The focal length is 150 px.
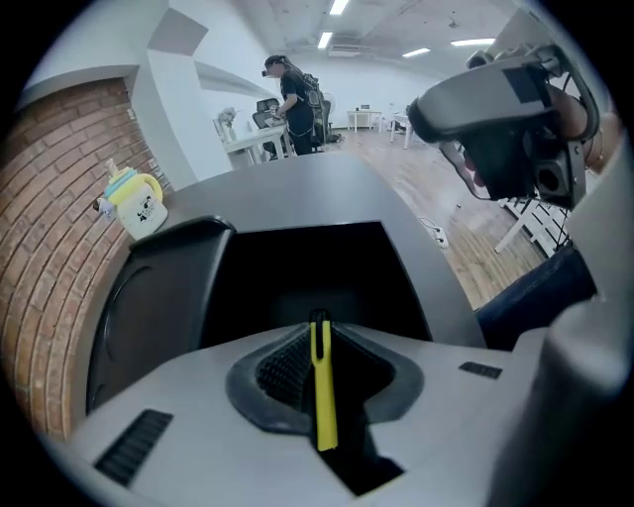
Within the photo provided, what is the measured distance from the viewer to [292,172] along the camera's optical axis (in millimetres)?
324

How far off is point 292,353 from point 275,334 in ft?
0.054

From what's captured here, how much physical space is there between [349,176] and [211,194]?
32.9 cm

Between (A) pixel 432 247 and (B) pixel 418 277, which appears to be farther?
(A) pixel 432 247

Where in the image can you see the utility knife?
(324, 382)

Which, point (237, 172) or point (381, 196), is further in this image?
point (237, 172)

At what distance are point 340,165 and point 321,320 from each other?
1.125ft

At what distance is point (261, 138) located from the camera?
1026mm

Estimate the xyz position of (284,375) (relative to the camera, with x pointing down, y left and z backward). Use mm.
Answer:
(69, 19, -68)

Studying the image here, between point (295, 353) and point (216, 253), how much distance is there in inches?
3.23

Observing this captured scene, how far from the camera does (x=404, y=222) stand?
0.187 m

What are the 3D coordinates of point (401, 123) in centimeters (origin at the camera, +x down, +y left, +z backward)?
(-365.0, -235.8, -310.7)

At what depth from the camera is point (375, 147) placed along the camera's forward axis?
2708 mm

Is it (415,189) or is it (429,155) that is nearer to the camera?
(415,189)

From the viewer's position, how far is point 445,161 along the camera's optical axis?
2.240 metres

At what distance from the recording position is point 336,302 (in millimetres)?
145

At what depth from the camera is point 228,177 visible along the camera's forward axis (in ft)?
1.217

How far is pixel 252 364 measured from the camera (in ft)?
0.169
